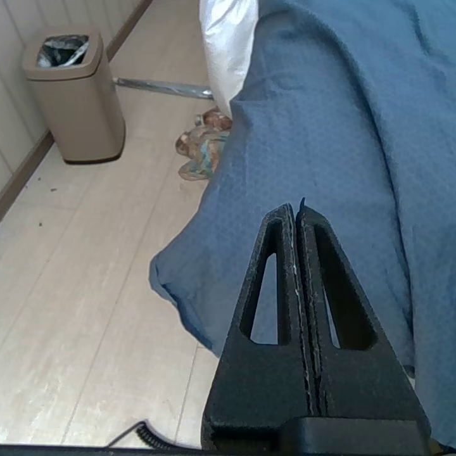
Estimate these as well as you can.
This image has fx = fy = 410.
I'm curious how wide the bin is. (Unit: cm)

20 centimetres.

